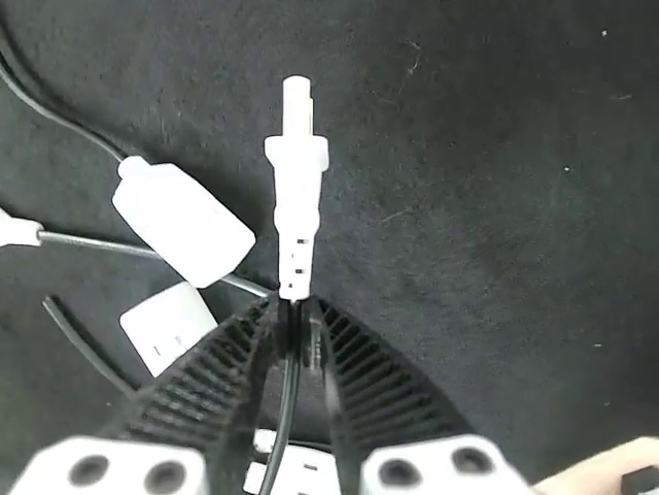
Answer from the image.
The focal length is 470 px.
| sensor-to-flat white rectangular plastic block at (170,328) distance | 19 cm |
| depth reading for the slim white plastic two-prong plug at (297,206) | 11 cm |
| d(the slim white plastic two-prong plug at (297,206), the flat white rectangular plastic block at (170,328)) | 10 cm |
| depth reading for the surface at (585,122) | 15 cm |
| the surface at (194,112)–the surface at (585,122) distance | 14 cm |
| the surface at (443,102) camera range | 16 cm |
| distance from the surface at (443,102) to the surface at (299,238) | 8 cm |
